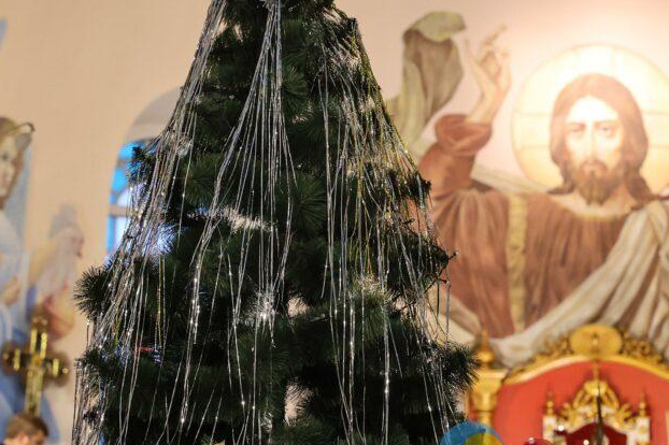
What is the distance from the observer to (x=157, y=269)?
4.84m

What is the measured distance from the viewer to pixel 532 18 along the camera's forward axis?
1408 cm

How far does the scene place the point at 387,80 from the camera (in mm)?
14153

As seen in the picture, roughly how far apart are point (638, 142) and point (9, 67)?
6198 mm

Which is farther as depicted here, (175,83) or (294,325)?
(175,83)

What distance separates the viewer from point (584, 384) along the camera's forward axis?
44.4 feet

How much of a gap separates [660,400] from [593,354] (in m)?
0.77

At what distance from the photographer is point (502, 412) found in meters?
13.6

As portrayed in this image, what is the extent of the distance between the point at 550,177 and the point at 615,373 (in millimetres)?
2058

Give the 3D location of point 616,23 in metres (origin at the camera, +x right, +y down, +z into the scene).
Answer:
(2.81, -1.99, 13.91)

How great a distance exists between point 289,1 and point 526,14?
9218 mm

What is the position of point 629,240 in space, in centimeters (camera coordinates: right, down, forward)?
(290, 18, 1381)

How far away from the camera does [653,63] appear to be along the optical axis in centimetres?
1392

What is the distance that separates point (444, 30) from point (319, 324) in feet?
31.8

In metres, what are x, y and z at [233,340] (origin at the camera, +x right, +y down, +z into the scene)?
(-0.33, 0.39, 4.70)

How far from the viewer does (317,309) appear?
4.72 m

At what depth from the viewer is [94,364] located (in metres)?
4.79

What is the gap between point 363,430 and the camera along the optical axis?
15.4 feet

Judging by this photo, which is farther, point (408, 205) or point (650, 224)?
point (650, 224)

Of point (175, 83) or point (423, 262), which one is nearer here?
point (423, 262)

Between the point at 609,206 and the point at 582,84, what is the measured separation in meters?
1.27
